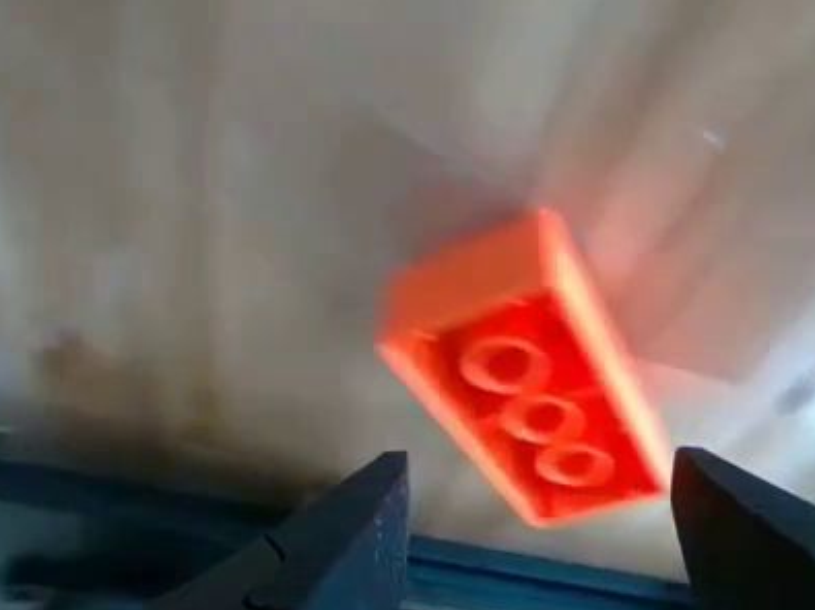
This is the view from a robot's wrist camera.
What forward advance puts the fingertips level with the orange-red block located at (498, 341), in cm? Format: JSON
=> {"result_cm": 0.9}
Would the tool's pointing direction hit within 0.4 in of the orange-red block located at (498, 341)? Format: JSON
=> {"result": false}
